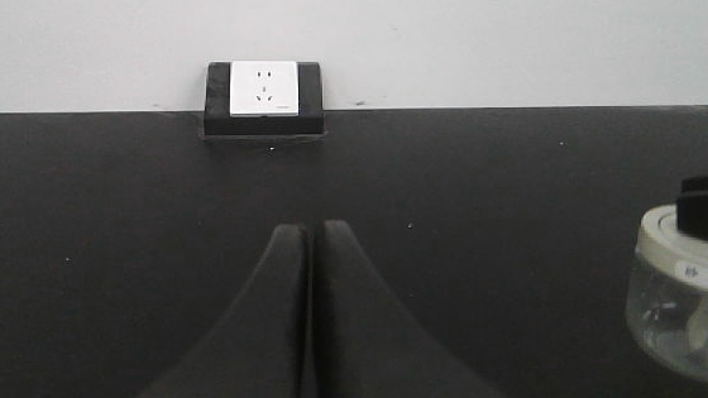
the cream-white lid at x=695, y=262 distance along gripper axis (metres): 0.18
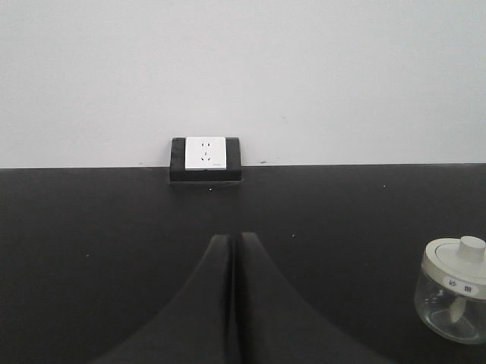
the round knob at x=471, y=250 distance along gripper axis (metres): 0.20
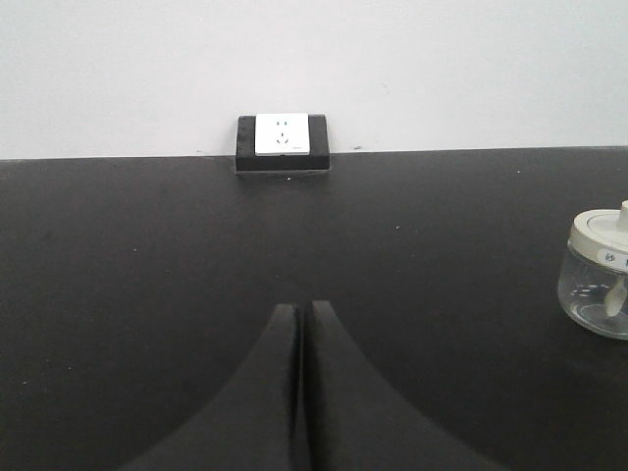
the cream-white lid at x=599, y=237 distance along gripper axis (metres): 0.21
